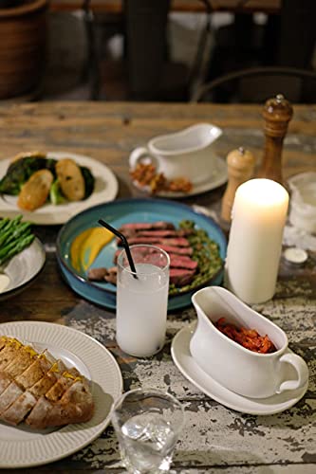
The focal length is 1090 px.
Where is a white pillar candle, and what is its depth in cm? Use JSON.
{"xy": [255, 240], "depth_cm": 150.8}
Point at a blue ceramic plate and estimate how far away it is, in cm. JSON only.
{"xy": [106, 254], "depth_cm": 163.4}
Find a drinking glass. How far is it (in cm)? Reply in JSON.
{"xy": [142, 300], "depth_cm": 140.6}
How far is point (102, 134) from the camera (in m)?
2.01
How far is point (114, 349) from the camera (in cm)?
145.9
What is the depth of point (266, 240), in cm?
150.8
